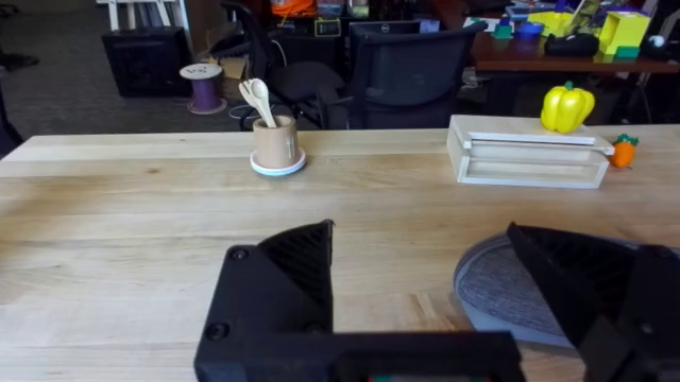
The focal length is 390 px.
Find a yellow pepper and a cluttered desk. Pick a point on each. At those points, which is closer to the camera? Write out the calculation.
Yellow pepper: at (565, 106), depth ≈ 50.6 cm
Cluttered desk: at (553, 48), depth ≈ 132.8 cm
Comparison: 50.6 < 132.8
Answer: yellow pepper
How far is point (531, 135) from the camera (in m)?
0.516
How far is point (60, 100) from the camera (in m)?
2.742
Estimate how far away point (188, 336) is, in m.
0.329
